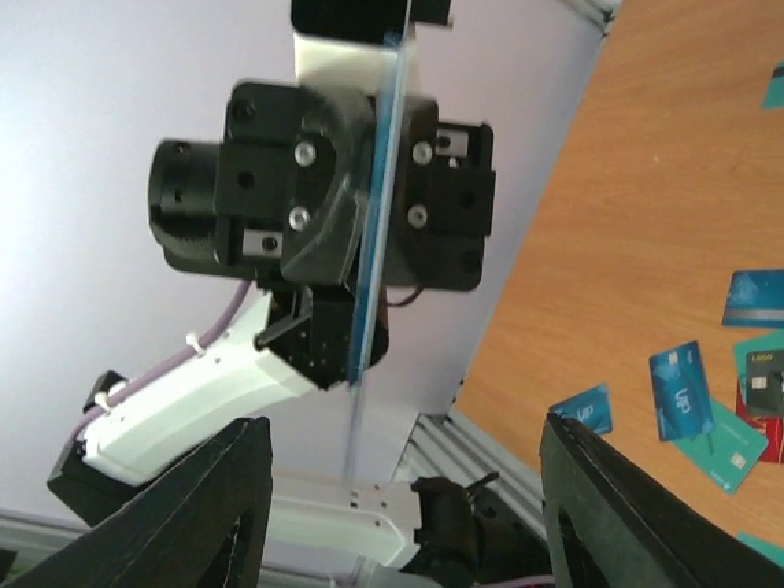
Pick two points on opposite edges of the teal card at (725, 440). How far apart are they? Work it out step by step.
True span ≈ 5.2 cm
Edges: (701, 469), (743, 421)
Span in the image = sqrt((743 - 701)^2 + (469 - 421)^2) = 64 px
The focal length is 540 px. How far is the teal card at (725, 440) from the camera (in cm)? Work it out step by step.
Distance from the camera = focal length * true span / span in the image = 540 * 5.2 / 64 = 43.9 cm
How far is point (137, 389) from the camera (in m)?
0.380
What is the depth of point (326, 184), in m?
0.176
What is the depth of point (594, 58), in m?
0.922
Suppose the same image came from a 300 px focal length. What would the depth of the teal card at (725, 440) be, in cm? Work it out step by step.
Distance from the camera = focal length * true span / span in the image = 300 * 5.2 / 64 = 24.4 cm
